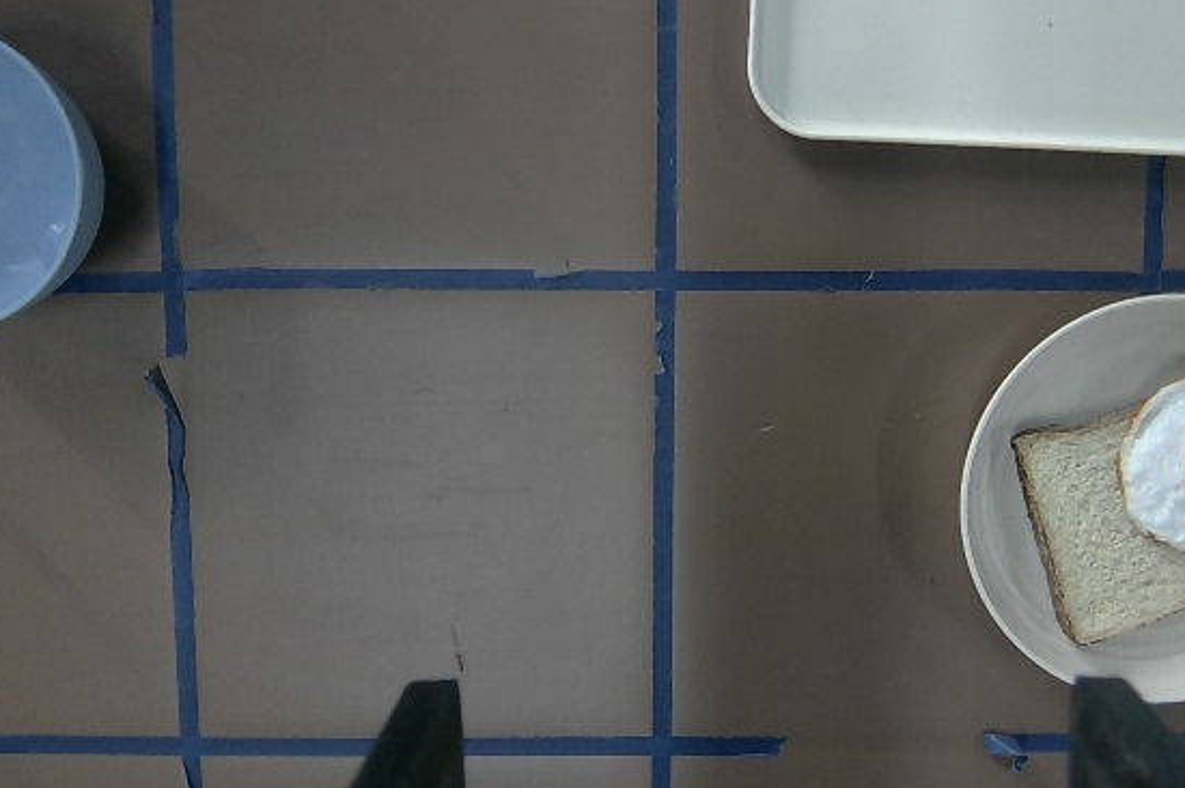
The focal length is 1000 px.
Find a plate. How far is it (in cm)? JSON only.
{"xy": [1097, 364], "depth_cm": 48.7}
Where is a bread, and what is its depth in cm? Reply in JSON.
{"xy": [1117, 580], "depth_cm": 48.7}
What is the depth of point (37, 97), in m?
0.450
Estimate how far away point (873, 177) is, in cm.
48.7
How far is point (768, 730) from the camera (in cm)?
51.1
